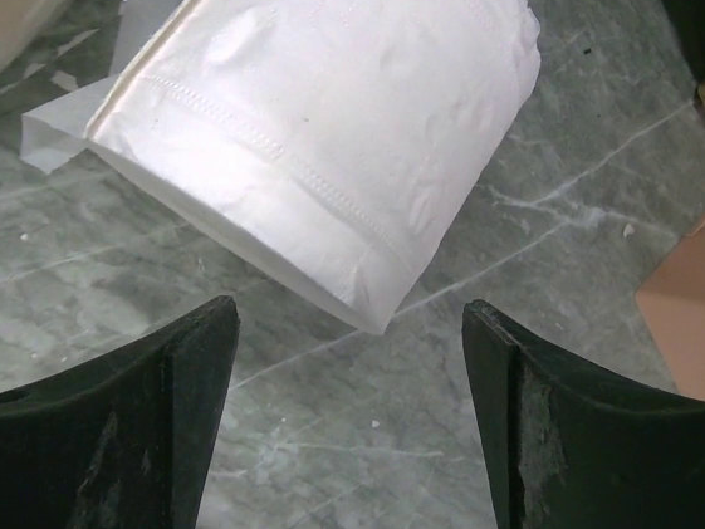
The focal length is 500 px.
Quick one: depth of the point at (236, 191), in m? About 0.112 m.
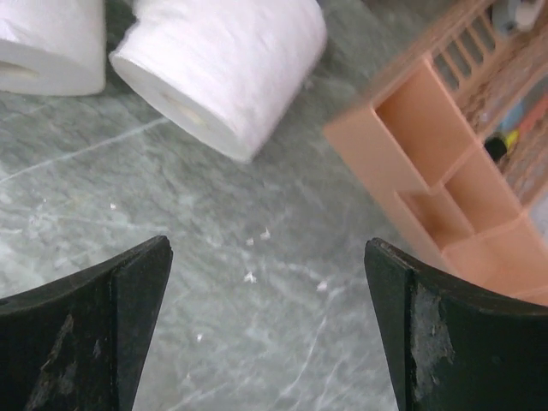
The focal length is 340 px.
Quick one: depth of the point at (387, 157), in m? About 0.267 m.
